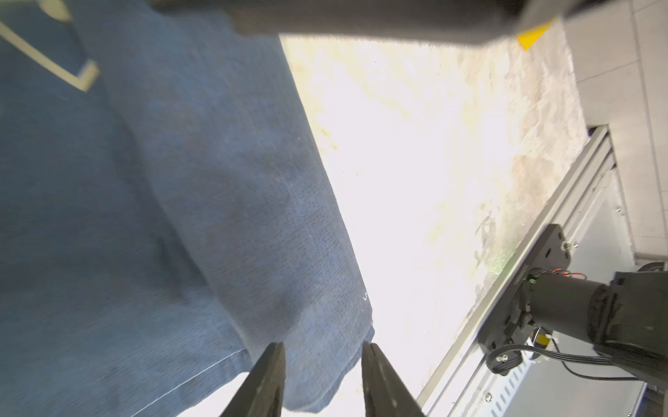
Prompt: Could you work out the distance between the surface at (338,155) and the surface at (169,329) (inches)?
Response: 6.1 in

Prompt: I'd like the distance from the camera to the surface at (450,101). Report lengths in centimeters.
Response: 23.4 cm

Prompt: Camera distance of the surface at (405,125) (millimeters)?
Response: 212 mm

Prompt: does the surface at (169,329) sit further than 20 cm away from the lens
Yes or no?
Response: no

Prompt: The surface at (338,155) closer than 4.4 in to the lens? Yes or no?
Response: no

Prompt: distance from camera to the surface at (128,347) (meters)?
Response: 0.132 m

